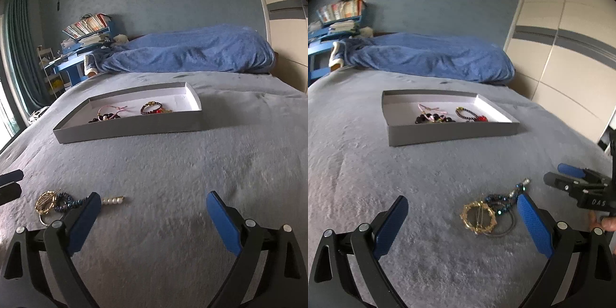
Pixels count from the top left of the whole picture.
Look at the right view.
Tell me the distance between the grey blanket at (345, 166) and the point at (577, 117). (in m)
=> I'd say 1.539 m.
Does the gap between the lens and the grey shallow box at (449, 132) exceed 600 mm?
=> no
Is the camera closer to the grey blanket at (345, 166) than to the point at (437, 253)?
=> no
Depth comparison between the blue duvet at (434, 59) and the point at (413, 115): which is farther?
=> The more distant is the blue duvet at (434, 59).
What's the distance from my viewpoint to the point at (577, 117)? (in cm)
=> Looks like 101.0 cm.
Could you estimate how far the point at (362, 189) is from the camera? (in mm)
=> Depth: 136 mm.
